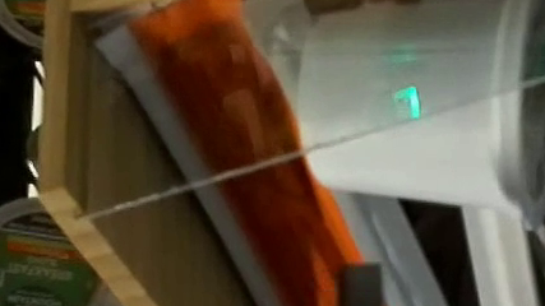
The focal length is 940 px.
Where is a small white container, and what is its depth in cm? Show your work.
Location: (416, 110)
Endpoints: (412, 5), (436, 202)
Size in the image = √((436 - 412)² + (202 - 5)²) = 198 px
Physical size ≈ 3.8 cm
Distance from the camera = focal length × physical size / size in the image = 940 × 3.8 / 198 = 18.0 cm
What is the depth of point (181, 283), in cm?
22.2
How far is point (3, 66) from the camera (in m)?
0.368
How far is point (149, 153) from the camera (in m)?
0.221
